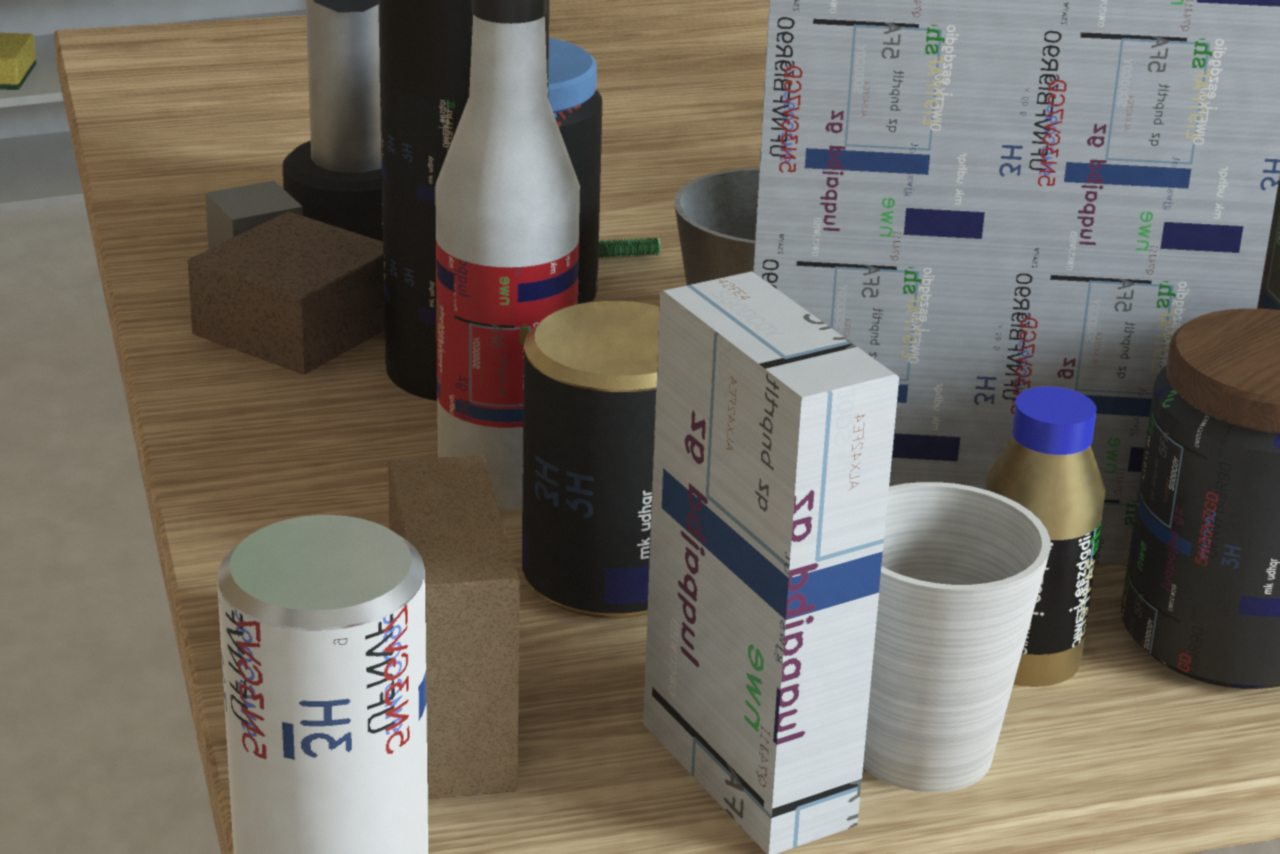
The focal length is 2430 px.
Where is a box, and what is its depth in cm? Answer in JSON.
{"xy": [289, 292], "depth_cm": 113.9}
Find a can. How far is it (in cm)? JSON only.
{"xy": [590, 456], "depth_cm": 93.9}
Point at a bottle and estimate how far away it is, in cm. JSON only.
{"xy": [1070, 514], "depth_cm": 90.9}
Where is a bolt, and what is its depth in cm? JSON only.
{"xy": [629, 247], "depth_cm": 127.3}
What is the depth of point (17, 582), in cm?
218.2
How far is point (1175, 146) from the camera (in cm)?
93.5
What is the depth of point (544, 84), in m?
0.985
